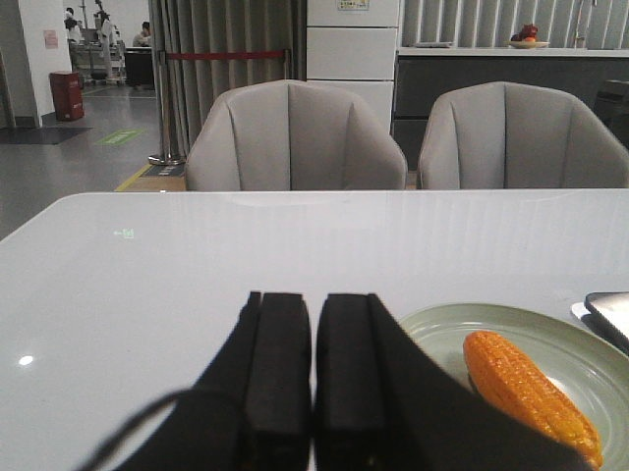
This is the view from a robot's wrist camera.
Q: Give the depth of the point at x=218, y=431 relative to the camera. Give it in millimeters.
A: Its depth is about 67 mm.
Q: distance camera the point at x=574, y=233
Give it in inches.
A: It's 27.6 in away.
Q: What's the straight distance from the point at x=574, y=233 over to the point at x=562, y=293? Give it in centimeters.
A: Best guess: 20.4 cm.
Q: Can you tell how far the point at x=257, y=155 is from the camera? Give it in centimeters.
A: About 112.2 cm.
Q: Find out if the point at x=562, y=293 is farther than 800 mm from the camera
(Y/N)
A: N
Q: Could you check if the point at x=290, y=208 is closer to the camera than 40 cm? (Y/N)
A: N
